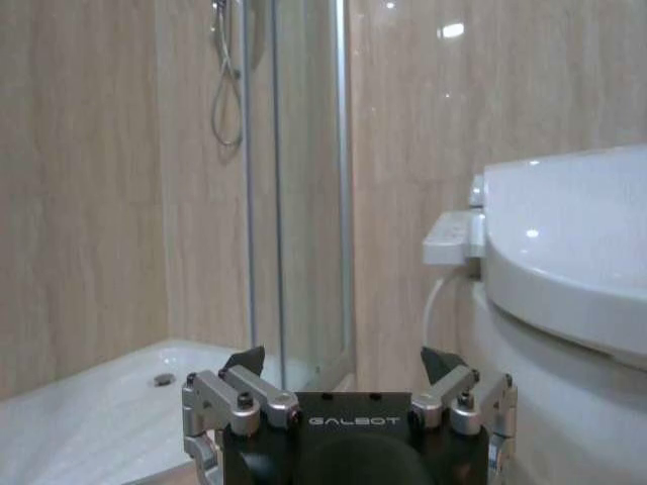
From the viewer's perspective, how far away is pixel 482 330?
41.0 cm

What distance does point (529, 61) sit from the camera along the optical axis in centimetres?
77.1

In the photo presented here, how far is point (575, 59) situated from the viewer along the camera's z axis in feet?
2.40

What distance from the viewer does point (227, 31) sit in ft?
3.68

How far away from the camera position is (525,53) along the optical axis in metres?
0.78

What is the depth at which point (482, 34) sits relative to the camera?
81.2cm

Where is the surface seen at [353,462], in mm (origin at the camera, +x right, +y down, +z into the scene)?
(8, 54, 111)

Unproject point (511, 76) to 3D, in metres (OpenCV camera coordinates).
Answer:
(0.438, -0.310, 0.789)

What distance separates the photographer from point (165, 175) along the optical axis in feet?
4.08

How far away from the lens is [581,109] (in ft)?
2.40

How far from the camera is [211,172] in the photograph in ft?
3.84

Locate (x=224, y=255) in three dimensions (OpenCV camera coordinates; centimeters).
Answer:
(-36.7, 1.8, 116.4)
